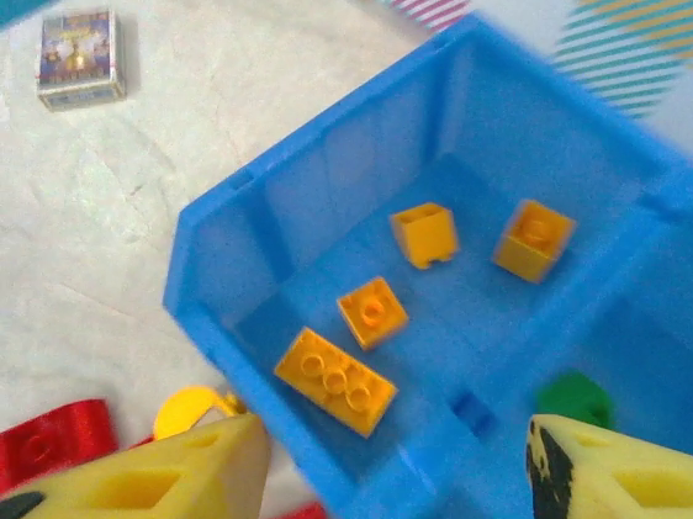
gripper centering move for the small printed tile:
Left: 25.4 cm, then up: 4.7 cm.
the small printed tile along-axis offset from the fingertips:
34.8 cm.
